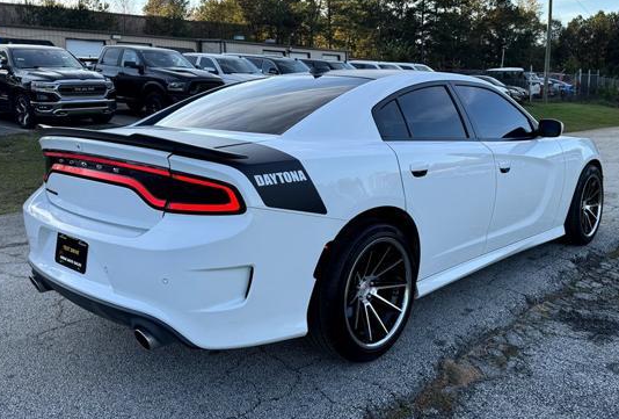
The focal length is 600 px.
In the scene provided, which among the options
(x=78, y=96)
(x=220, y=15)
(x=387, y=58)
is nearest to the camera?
(x=78, y=96)

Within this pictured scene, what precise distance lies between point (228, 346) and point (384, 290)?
1.07 m

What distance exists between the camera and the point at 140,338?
2.67 meters

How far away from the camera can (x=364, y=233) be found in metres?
3.09

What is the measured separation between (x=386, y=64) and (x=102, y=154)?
21253 mm

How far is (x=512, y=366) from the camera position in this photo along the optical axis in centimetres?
330

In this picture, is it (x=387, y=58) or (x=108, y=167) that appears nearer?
(x=108, y=167)

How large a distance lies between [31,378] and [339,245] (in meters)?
1.70

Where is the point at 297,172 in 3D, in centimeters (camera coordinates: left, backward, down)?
(6, -281, -18)

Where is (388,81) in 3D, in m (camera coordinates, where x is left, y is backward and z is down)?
(-0.49, -3.72, -0.80)

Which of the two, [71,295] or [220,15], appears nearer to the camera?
[71,295]

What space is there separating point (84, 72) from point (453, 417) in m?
11.8

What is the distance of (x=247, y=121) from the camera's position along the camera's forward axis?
3.51 m

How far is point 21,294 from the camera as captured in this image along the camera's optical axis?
416cm

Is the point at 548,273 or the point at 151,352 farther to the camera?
the point at 548,273

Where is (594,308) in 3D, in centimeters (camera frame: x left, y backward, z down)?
(-198, -419, 68)

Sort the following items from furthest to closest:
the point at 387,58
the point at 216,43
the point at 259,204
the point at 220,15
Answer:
the point at 220,15
the point at 387,58
the point at 216,43
the point at 259,204

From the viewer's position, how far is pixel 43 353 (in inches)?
130

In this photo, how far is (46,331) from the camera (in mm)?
3583

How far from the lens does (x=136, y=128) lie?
12.2ft

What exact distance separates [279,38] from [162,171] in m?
58.6

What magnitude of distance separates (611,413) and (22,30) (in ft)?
99.9

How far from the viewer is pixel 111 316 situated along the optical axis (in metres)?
2.78
